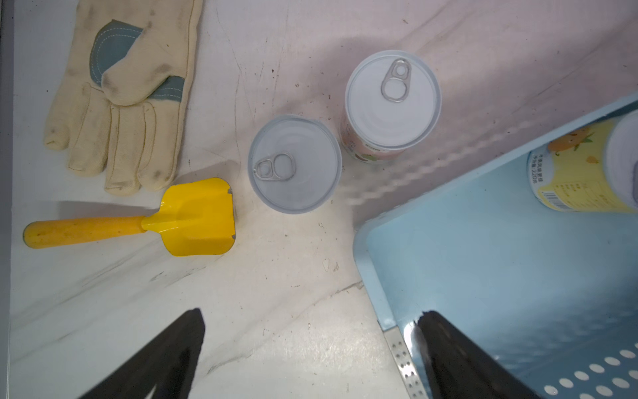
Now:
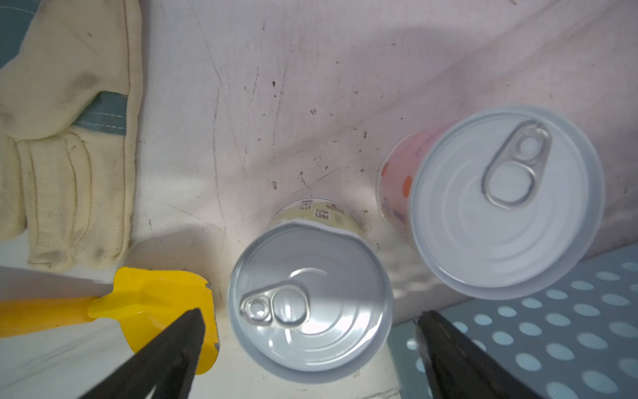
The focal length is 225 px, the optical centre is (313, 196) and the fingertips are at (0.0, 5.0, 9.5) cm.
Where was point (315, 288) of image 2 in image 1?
[299, 156]
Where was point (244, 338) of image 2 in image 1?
[258, 190]
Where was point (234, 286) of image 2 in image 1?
[251, 157]
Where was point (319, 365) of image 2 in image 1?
[303, 206]
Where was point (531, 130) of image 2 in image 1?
[400, 62]
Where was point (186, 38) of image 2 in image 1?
[221, 48]
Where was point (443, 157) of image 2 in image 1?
[359, 78]
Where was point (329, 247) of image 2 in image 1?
[304, 130]
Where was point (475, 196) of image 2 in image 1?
[378, 96]
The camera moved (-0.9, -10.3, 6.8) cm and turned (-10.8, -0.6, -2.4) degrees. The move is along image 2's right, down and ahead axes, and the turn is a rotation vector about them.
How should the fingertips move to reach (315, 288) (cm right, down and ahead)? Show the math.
Same point in image 1: (299, 156)
Lens distortion: small
Without the rotation = (299, 156) rotated by (10.8, 0.6, 2.4) degrees = (303, 110)
Parallax in y = 110 - 288 = -178 px
Pixels from centre = 110 - 196 = -86 px
Depth = (focal length * move down - pixels from centre * move ahead) / parallax = (225 * (-10.3) - (-86) * 6.8) / (-178) = (-2317.5 - (-584.8)) / (-178) = -1732.7 / (-178) = 9.7 cm
Right of the camera ~ 0.1 cm
Down from the camera ~ 3.8 cm
Offset = (right, down, depth) - fingertips = (0.1, 3.8, 9.7) - (0.0, 5.0, 9.5) = (0.1, -1.2, 0.2) cm
Between the fingers? maybe
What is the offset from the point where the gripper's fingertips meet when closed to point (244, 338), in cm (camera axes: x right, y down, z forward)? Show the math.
Same point in image 1: (258, 190)
Lens distortion: small
Without the rotation = (258, 190) rotated by (10.8, 0.6, 2.4) degrees = (260, 145)
Parallax in y = 145 - 338 = -193 px
Pixels from centre = 145 - 196 = -51 px
Depth = (focal length * move down - pixels from centre * move ahead) / parallax = (225 * (-10.3) - (-51) * 6.8) / (-193) = (-2317.5 - (-346.8)) / (-193) = -1970.7 / (-193) = 10.2 cm
Right of the camera ~ -3.1 cm
Down from the camera ~ 6.0 cm
Offset = (right, down, depth) - fingertips = (-3.1, 6.0, 10.2) - (0.0, 5.0, 9.5) = (-3.1, 1.0, 0.7) cm
Between the fingers? maybe
